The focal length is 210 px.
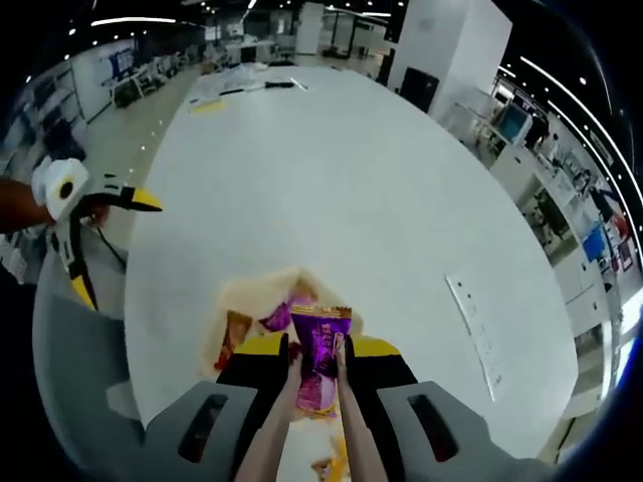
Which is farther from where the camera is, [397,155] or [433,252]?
[397,155]

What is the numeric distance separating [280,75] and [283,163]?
95.2 cm

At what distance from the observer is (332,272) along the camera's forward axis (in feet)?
1.085

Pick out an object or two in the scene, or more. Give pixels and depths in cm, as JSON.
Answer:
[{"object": "purple packet", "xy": [319, 353], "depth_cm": 10.4}]

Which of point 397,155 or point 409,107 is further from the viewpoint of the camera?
point 409,107

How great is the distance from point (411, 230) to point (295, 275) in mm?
253

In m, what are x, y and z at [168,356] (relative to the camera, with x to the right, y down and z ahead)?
(-0.218, 0.166, 0.219)

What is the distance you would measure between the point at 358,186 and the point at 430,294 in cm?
27.0

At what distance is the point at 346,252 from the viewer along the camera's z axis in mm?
355

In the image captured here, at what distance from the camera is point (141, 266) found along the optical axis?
0.283 meters

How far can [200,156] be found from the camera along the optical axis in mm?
457

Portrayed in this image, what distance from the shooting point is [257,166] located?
0.450 metres

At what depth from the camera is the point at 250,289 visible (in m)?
0.281

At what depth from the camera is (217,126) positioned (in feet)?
1.795

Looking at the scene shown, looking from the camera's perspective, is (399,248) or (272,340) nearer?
(272,340)

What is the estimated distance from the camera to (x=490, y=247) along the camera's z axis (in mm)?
414

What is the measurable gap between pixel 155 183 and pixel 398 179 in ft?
1.980

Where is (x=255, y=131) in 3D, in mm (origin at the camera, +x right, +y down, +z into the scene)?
(-182, -324, 539)
